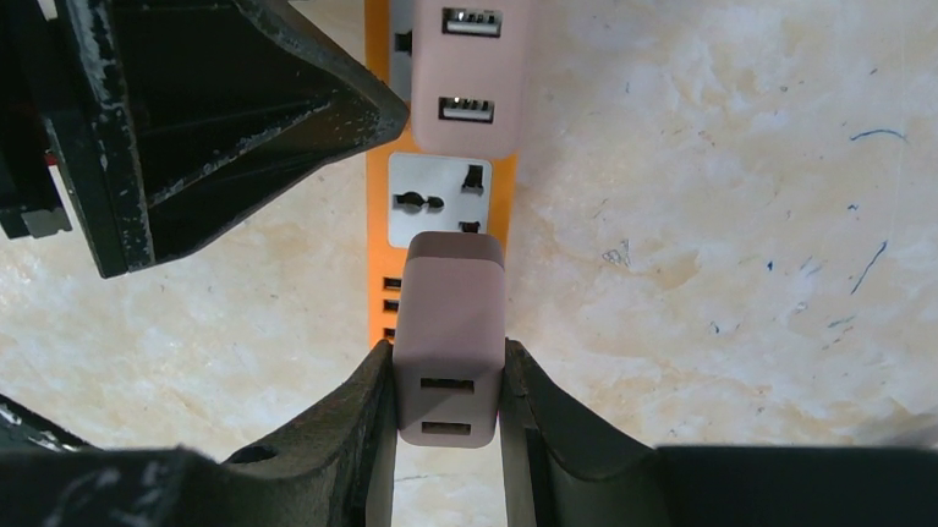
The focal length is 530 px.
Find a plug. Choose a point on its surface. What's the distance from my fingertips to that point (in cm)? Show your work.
Where the fingertips would meet: pixel (455, 345), depth: about 14.9 cm
Plug: pixel (475, 9), depth: about 10.8 cm
Ahead = object depth - fingertip depth = 10.8 - 14.9 = -4.1 cm
Right of the fingertips: about 0.5 cm
Down from the fingertips: about -7.4 cm
Distance = sqrt(ahead^2 + right^2 + down^2) = sqrt((-4.1)^2 + 0.5^2 + (-7.4)^2) = 8.5 cm
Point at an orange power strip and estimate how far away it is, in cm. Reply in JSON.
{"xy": [384, 256], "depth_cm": 18.7}
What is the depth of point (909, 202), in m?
0.198
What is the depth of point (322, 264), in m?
0.224
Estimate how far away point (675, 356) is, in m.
0.235
